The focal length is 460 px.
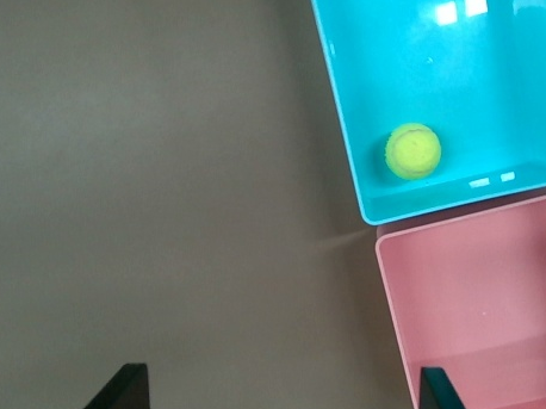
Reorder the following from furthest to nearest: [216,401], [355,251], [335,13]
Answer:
[216,401] > [355,251] > [335,13]

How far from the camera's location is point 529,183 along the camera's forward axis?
1.559 ft

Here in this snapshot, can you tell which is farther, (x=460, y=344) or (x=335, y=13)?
(x=460, y=344)

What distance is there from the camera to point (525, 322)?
590 mm

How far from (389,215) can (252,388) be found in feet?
1.093

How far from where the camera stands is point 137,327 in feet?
2.161

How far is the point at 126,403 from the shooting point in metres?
0.137

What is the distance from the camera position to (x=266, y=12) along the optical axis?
56.4 centimetres

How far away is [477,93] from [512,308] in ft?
0.946

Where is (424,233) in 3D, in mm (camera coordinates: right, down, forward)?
(198, 37, 586)

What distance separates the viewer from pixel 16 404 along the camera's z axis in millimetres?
704

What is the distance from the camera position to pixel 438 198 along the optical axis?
0.509 m

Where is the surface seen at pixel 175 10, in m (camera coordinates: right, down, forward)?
(-0.118, -0.237, 0.578)

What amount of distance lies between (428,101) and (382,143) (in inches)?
3.02

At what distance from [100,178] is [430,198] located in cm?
42.2

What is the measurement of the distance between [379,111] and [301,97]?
0.100 m

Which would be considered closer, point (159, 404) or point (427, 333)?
point (427, 333)

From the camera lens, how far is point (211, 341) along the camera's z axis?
0.649 m

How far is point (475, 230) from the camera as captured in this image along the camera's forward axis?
0.577 metres

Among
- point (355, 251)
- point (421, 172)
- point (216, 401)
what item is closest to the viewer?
point (421, 172)

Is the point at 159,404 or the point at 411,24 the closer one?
the point at 411,24

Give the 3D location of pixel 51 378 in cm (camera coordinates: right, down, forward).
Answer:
(-31.6, 25.1, 69.0)

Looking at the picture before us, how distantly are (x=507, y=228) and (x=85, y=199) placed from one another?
1.823 ft
